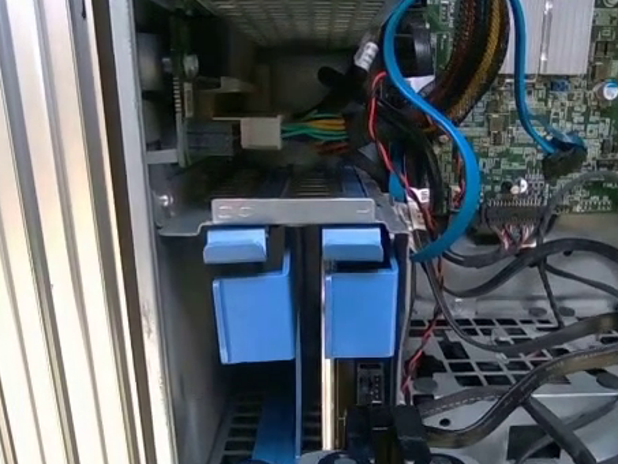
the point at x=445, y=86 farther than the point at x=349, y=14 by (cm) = 5.4
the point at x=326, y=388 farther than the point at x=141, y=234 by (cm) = 2.6
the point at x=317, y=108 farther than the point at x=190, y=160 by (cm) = 10.1
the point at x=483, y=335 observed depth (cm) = 27.7
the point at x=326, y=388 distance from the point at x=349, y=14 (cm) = 11.3
